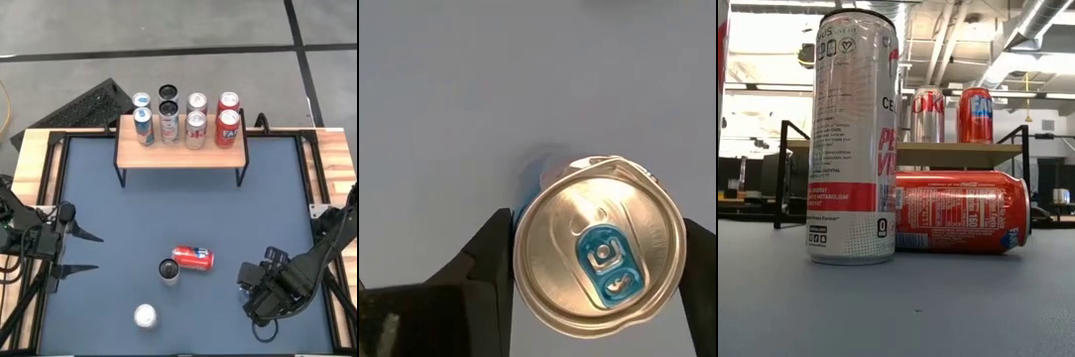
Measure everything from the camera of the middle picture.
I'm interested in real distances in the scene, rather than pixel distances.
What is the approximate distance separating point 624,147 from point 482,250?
17.0 centimetres

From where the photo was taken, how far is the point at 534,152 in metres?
0.229

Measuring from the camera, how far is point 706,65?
8.32 inches

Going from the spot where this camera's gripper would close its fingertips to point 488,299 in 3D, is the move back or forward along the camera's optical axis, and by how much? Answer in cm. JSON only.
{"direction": "back", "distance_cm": 4.2}

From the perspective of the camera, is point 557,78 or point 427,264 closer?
point 557,78

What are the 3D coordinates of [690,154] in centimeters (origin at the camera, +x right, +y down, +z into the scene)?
(11.2, -1.8, 22.4)

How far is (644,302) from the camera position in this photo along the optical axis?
0.354 feet

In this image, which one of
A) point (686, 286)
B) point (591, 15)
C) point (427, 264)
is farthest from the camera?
point (427, 264)

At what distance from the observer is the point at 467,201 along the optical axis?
238mm

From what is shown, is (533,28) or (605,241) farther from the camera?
(533,28)

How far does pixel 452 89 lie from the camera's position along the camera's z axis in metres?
0.224

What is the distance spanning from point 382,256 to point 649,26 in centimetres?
25.2

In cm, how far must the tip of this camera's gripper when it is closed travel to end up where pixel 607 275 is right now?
1.4

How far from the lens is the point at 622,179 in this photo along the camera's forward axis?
0.107m

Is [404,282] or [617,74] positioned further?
[404,282]

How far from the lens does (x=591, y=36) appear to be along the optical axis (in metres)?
0.212

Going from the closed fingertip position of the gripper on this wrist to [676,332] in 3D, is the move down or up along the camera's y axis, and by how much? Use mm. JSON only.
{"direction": "down", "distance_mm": 108}

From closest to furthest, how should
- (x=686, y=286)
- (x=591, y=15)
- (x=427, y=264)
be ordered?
(x=686, y=286) → (x=591, y=15) → (x=427, y=264)

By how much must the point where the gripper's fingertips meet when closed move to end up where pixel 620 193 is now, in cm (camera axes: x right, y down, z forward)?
(0.5, -1.4, 0.1)

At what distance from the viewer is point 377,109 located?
229mm

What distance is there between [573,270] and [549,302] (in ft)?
0.046

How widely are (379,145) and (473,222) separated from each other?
83mm

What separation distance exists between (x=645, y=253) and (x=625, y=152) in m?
0.130

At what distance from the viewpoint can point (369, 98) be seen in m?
0.228

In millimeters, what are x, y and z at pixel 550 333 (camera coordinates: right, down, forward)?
(11, 125, 256)

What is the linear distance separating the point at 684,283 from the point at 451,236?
0.187 m

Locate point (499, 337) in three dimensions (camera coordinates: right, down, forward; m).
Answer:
(-0.009, 0.036, 0.074)
